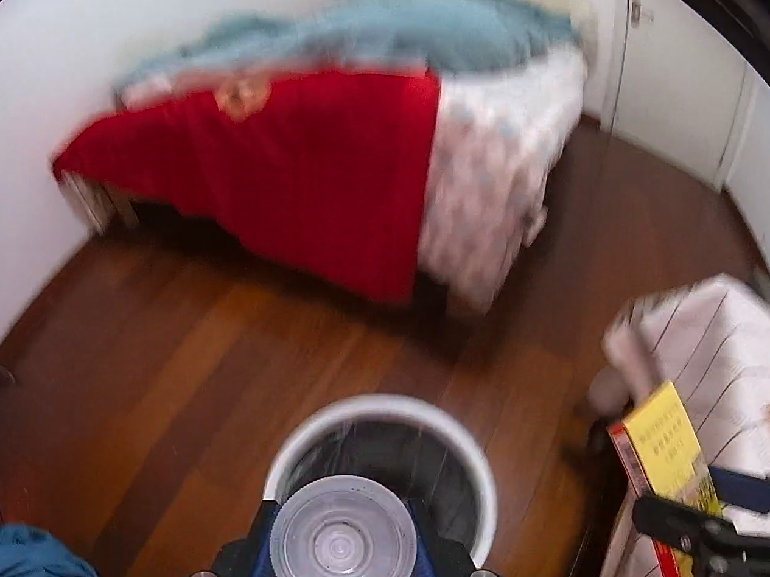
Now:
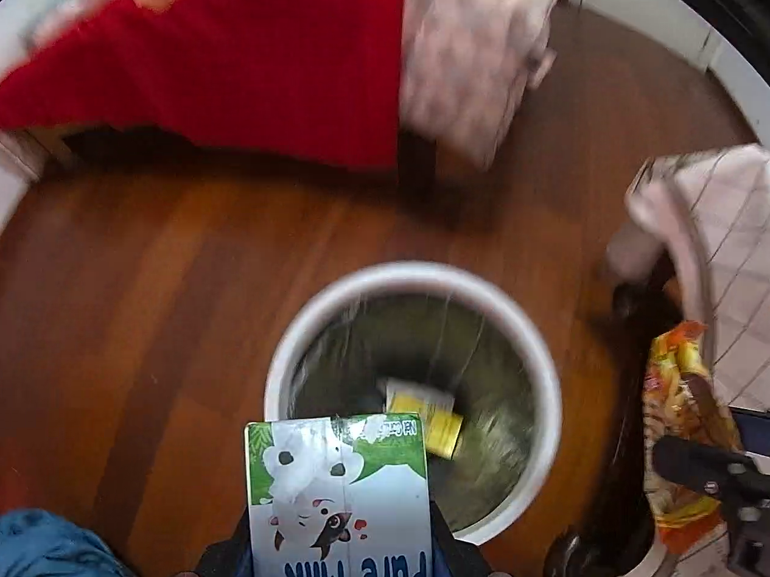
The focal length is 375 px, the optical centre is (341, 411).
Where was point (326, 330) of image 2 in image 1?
[322, 442]
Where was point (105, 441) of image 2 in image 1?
[118, 490]
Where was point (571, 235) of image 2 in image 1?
[559, 373]
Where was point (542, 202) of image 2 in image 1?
[537, 342]
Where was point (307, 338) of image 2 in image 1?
[307, 445]
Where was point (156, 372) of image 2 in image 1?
[176, 443]
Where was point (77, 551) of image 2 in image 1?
[74, 574]
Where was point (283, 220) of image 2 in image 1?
[309, 333]
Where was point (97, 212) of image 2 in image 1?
[148, 282]
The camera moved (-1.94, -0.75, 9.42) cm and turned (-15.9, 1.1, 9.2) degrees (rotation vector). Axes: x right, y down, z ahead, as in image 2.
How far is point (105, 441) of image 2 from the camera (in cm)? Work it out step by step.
In image 1: (118, 490)
Lens distortion: too large to triangulate
Depth by eye ≈ 63.0 cm
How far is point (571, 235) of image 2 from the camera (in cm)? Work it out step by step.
In image 1: (559, 373)
Lens distortion: too large to triangulate
Depth by eye ≈ 54.8 cm
